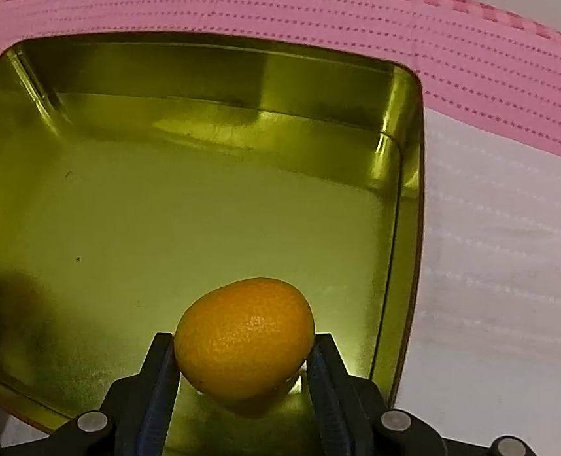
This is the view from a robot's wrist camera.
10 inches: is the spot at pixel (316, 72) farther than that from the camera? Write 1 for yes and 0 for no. 0
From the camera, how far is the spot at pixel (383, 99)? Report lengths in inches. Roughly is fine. Approx. 7 inches.
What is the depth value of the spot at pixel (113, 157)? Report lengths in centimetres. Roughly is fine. Approx. 20 centimetres.
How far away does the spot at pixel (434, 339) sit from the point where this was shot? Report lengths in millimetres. Approx. 152 millimetres.
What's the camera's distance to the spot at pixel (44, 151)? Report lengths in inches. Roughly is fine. Approx. 8 inches.
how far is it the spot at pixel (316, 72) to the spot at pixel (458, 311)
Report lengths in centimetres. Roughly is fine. Approx. 12 centimetres.
